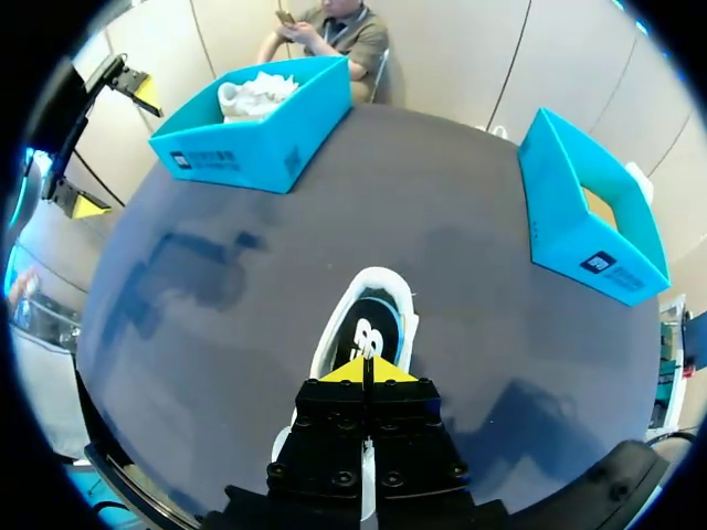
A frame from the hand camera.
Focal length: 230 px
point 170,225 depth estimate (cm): 33.7
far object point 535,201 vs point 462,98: point 462,98
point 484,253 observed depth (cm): 31.0
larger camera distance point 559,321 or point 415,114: point 415,114
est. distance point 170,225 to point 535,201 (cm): 69.3
